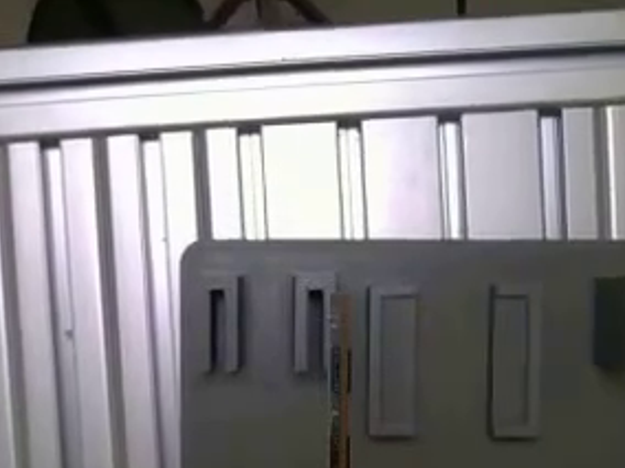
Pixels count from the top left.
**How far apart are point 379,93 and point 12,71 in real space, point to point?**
6 in

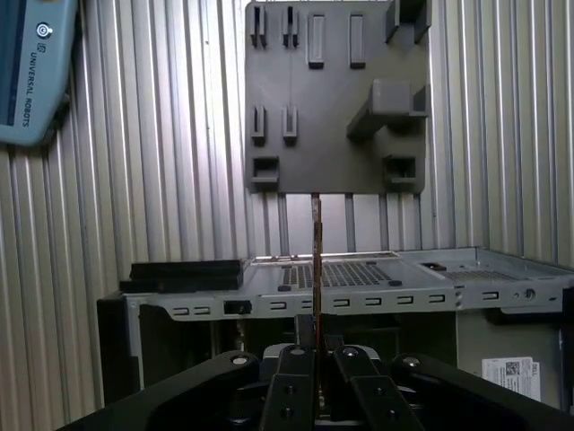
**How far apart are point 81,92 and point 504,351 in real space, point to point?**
20 in

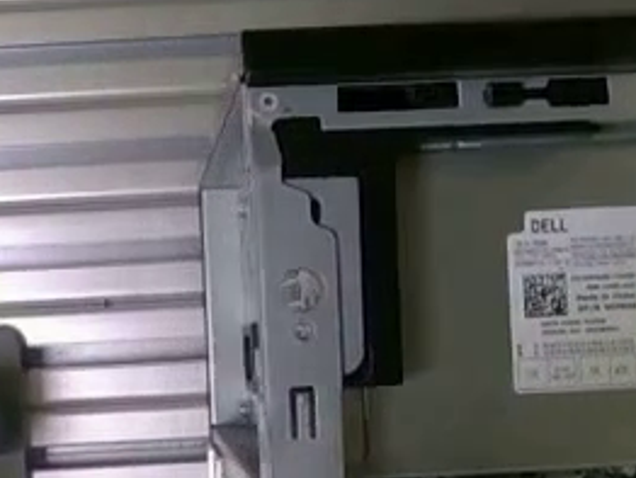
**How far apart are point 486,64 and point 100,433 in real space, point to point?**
8 in

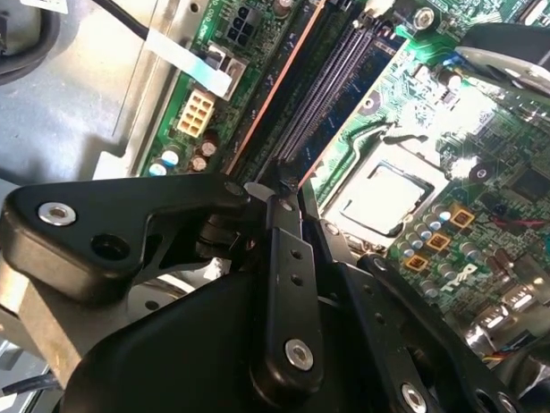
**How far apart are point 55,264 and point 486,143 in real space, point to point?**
7 in

